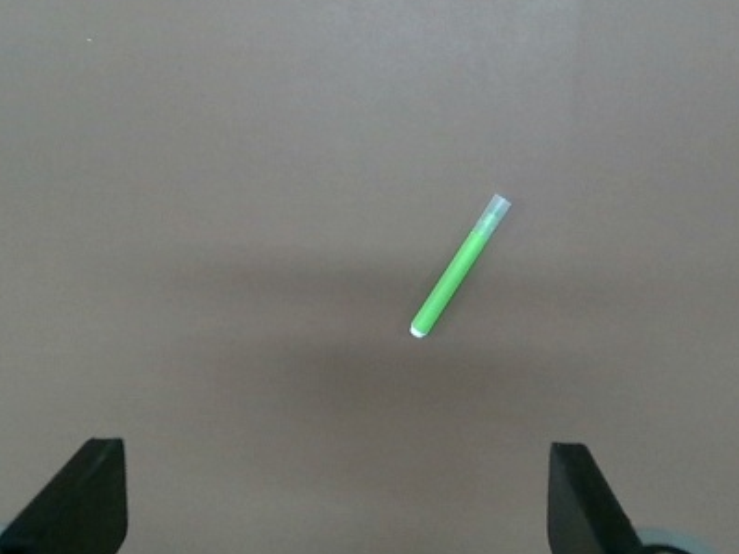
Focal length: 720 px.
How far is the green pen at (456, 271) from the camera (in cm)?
57.4
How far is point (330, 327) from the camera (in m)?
0.59
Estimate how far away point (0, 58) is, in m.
0.58
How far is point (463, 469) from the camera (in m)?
0.60
